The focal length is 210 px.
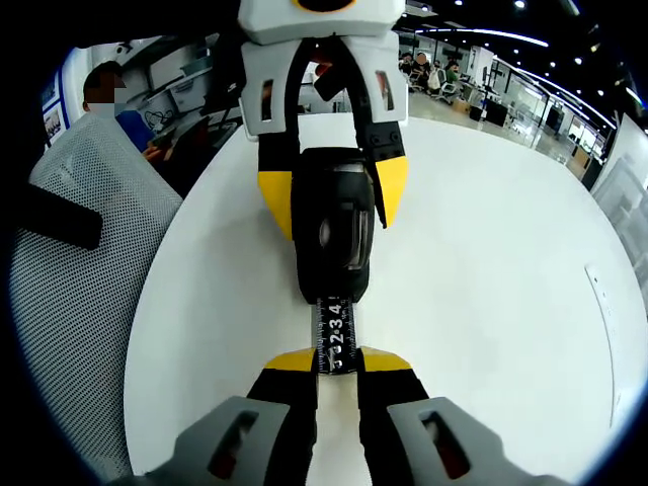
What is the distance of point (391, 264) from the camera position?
0.553ft

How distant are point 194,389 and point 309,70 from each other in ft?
4.023

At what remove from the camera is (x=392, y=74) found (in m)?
0.090

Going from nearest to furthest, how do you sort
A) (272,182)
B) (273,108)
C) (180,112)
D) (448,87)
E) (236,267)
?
(273,108) → (272,182) → (236,267) → (180,112) → (448,87)

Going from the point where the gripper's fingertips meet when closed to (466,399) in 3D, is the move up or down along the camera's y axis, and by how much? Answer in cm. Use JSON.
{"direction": "down", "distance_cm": 4.1}

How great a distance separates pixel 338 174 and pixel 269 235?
10.8cm

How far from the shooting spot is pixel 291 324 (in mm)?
140

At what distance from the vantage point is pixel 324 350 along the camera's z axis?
0.114 m

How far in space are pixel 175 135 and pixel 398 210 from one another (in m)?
0.836

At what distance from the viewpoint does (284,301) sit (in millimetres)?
151

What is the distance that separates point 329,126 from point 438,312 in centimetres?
36.0

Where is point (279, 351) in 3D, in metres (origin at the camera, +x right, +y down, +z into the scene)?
(-0.034, 0.068, 0.128)

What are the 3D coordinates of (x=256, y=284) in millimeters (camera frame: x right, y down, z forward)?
(-59, 27, 159)

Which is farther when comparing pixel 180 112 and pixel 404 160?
pixel 180 112

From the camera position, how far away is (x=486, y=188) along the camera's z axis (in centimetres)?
24.1

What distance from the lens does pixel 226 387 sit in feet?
0.360

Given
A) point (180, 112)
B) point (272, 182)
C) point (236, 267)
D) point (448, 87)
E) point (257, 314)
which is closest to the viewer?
point (272, 182)

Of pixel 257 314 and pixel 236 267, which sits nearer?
pixel 257 314

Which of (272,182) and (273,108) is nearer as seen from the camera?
(273,108)

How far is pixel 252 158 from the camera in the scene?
285 mm

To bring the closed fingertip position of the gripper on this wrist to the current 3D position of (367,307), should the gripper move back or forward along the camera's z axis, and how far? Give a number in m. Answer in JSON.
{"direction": "forward", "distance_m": 0.022}

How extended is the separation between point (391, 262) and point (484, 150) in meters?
0.385

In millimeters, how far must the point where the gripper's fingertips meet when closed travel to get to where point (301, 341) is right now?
25

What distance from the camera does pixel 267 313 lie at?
0.476 ft

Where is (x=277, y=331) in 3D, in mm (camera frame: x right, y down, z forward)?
(-37, 56, 137)

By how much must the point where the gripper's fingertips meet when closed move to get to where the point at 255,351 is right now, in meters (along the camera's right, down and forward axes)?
(-0.056, 0.008, 0.002)

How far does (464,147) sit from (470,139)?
79mm
